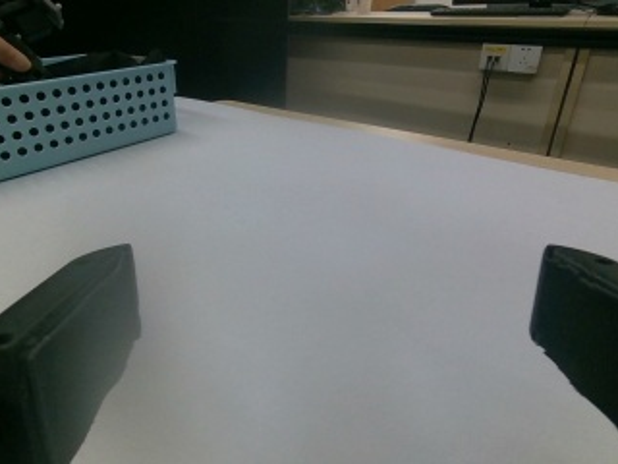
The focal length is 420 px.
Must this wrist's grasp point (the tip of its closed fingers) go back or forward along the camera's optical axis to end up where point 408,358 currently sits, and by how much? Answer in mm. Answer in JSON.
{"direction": "forward", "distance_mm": 84}

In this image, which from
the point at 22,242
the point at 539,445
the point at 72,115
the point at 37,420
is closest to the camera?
the point at 37,420

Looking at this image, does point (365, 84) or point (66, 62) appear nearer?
point (66, 62)

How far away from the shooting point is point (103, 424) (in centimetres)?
16.8

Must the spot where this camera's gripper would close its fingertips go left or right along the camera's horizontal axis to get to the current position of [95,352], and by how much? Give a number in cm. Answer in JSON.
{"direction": "left", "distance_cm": 4.3}

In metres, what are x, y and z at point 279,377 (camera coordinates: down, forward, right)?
(0.065, 0.188, -0.014)

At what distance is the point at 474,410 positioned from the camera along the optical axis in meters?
0.17

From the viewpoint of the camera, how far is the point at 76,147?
429mm

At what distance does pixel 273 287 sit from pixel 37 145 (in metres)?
0.32

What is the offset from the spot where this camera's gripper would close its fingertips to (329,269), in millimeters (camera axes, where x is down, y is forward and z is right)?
(17, 147, 7)

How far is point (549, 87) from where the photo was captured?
4.245 ft

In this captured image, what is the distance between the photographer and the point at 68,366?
0.210 ft

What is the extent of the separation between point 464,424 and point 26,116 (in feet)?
1.44

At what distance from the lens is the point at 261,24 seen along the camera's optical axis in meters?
1.30

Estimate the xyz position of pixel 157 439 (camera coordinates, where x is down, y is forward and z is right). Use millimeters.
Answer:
(81, 162, -60)

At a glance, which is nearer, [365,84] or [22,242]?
[22,242]

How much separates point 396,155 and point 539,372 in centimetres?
27.9

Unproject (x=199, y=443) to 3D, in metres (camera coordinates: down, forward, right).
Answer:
(0.082, 0.160, -0.042)

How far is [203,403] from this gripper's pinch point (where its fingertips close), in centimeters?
10.5

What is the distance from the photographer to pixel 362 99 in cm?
163.4

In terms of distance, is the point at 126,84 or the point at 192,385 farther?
the point at 126,84

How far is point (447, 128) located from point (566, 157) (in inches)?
15.22

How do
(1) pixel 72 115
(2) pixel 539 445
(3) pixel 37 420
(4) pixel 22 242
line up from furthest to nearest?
(1) pixel 72 115
(4) pixel 22 242
(2) pixel 539 445
(3) pixel 37 420

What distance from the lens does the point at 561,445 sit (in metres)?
0.16

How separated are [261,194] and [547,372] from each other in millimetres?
241

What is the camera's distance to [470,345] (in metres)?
0.20

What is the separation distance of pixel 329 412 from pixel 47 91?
1.297 feet
